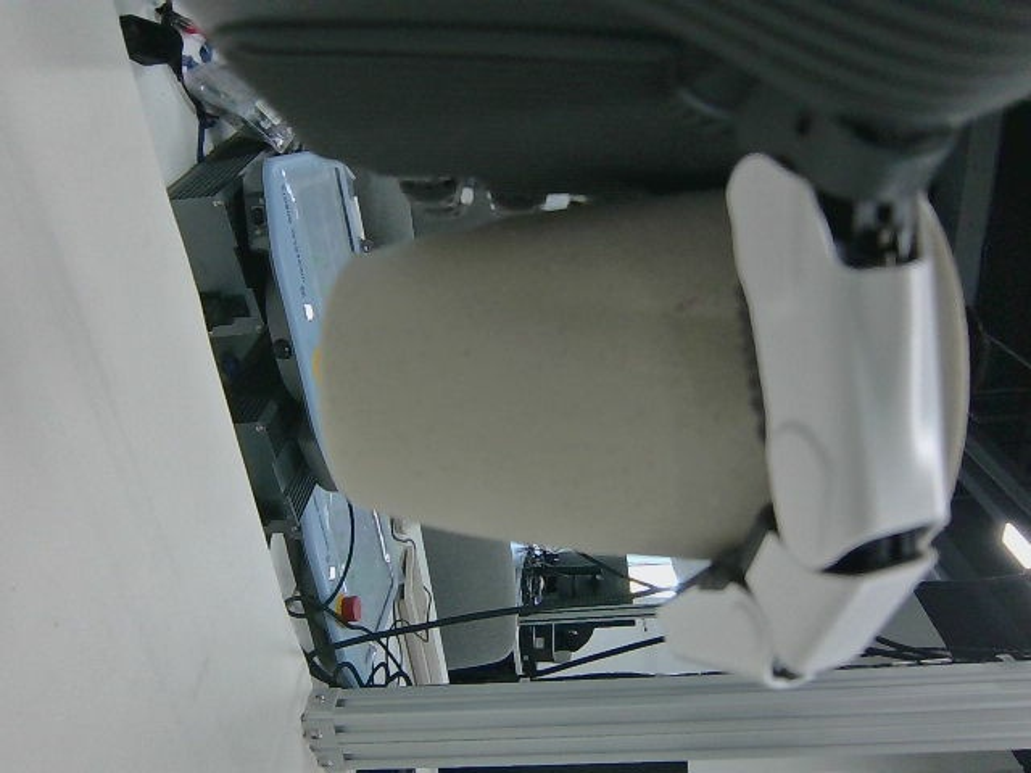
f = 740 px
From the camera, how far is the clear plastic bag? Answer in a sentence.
By my estimate, the clear plastic bag is 64.8cm from the camera.

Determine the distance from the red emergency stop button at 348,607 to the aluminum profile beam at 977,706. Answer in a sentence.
The distance of the red emergency stop button at 348,607 from the aluminum profile beam at 977,706 is about 59.6cm.

